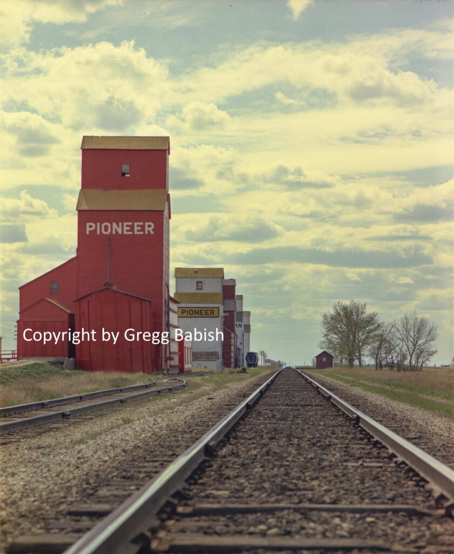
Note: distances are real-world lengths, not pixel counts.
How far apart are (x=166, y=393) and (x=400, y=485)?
48.5ft

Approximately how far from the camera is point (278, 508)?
436cm

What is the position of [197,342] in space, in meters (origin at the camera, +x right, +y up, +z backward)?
(-3.25, -7.25, -67.94)

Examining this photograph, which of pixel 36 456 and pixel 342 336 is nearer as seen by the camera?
pixel 36 456

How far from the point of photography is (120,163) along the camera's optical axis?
130ft

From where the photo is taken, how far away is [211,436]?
7.29 m

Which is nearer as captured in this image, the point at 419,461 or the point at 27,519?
the point at 27,519

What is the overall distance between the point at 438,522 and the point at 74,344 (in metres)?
33.8

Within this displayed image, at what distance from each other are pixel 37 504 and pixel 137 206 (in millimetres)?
34353

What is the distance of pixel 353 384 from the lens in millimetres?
25891

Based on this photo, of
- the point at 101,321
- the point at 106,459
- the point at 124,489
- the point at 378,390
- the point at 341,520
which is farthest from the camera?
the point at 101,321

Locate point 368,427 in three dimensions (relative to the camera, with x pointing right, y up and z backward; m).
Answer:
(1.98, -2.10, -8.60)

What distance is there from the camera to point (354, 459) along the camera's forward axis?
641 centimetres

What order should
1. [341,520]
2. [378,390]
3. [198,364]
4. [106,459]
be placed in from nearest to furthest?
[341,520], [106,459], [378,390], [198,364]

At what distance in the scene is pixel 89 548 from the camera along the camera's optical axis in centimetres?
316

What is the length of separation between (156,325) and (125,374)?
18.3 ft

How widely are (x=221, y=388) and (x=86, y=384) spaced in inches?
205

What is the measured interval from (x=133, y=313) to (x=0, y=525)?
103ft

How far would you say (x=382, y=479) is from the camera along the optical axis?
5441 mm

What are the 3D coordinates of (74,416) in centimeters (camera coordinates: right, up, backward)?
(-304, -278, -1229)

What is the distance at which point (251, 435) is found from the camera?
325 inches

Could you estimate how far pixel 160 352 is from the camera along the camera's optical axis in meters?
37.8
